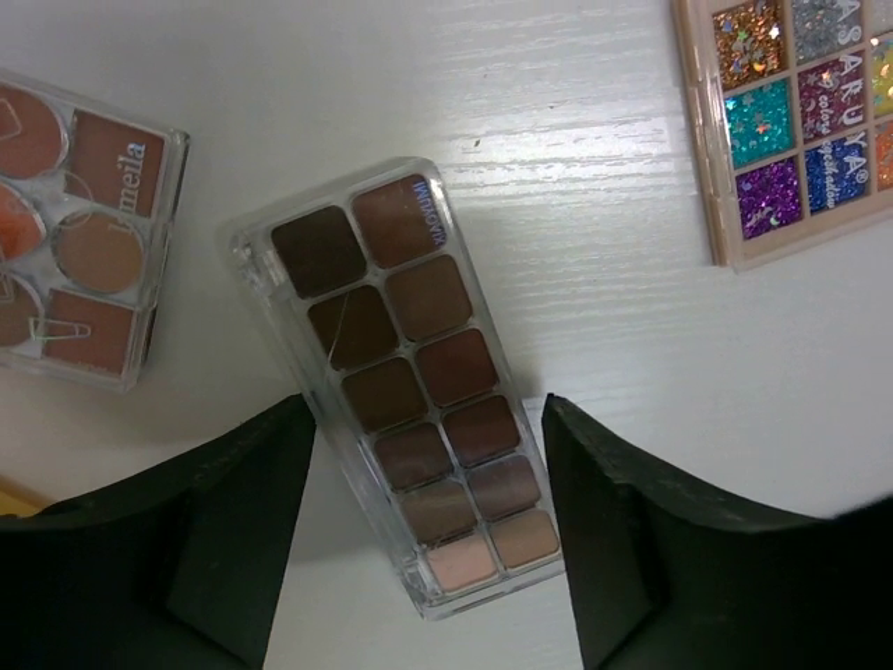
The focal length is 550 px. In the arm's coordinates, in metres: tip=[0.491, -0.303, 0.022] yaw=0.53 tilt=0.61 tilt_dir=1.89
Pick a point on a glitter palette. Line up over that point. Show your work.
Glitter palette: pixel (798, 117)
Spot straight below the gripper: (426, 401)
Offset right in the image ≈ 0.095 m
Offset up in the image ≈ 0.074 m
Image right, in the arm's axes = (cos(yaw), sin(yaw)) = (cos(0.53), sin(0.53)) = (0.863, 0.506)
Image up, in the arm's axes = (-sin(yaw), cos(yaw)) = (-0.506, 0.863)
Move = offset right × image right + offset up × image up = 0.095 × (0.863, 0.506) + 0.074 × (-0.506, 0.863) = (0.045, 0.112) m
New position = tip + move = (0.491, -0.303) + (0.045, 0.112) = (0.536, -0.191) m
Length of the move = √(0.045² + 0.112²) = 0.121 m
Lined up to begin with (within 0.02 m)? 0.121 ≥ 0.02, so no
